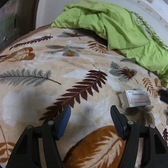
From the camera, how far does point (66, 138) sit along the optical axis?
0.370 ft

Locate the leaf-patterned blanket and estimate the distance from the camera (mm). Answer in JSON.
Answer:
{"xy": [52, 90], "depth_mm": 167}

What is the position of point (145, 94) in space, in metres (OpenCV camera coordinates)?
(0.197, 0.033, 0.197)

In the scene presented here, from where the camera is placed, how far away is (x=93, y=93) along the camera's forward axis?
19.2 cm

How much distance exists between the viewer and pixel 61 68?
0.211 metres

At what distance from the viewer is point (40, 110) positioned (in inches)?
5.19

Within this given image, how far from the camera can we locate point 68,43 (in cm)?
32.4

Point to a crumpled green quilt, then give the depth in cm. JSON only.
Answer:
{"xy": [123, 32], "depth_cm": 32.2}

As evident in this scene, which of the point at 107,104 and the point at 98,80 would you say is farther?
the point at 98,80

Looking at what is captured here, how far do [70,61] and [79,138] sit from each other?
210 mm

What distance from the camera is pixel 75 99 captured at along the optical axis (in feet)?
0.558

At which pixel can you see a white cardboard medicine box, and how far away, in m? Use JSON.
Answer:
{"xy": [135, 99], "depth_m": 0.180}

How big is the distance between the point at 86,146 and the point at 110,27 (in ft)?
1.592

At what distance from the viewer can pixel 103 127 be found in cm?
14.4

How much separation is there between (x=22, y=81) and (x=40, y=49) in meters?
0.158

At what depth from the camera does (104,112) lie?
16.8 centimetres

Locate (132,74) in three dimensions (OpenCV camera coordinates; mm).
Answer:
(214, -46, 308)

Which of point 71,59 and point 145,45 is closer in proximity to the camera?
point 71,59

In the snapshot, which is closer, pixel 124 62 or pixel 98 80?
pixel 98 80

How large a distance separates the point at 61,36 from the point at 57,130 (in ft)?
1.390
